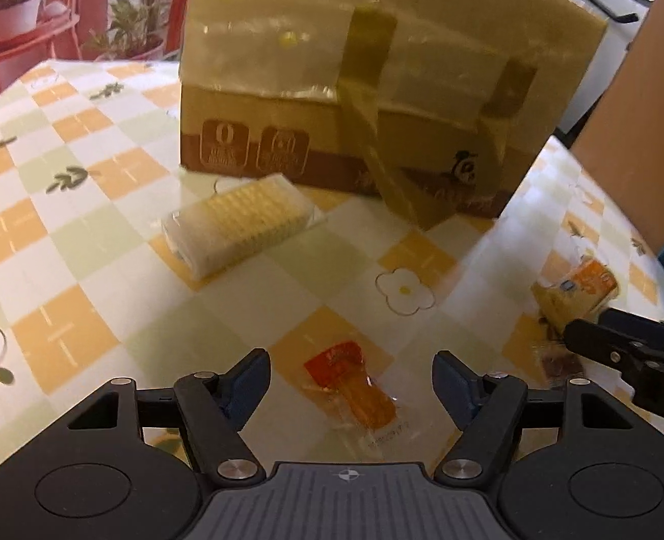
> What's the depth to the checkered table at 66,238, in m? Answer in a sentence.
The checkered table at 66,238 appears at a camera distance of 0.22 m.
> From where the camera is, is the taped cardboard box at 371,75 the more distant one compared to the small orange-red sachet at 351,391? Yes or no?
yes
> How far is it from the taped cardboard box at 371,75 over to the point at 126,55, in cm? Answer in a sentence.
A straight line from the taped cardboard box at 371,75 to the point at 126,55 would be 117 cm long.
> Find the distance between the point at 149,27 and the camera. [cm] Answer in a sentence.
Measured from the camera, the point at 149,27 is 99 cm away.
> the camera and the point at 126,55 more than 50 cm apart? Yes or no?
yes
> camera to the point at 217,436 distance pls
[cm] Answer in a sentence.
The distance from the camera to the point at 217,436 is 7 cm.
